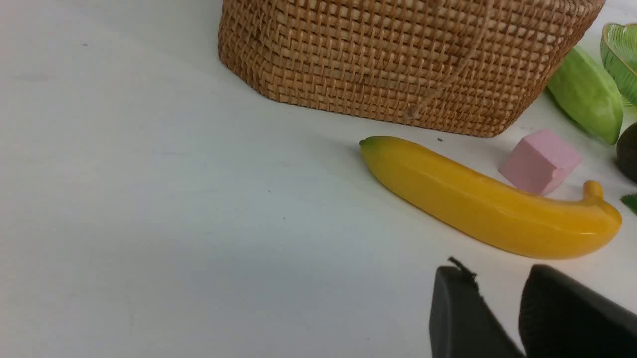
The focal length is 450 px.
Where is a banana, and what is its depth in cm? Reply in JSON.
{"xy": [540, 227], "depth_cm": 26.2}
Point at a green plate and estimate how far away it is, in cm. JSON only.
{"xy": [618, 47], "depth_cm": 54.2}
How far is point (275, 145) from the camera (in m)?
0.303
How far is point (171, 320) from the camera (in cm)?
19.8
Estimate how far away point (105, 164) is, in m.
0.247
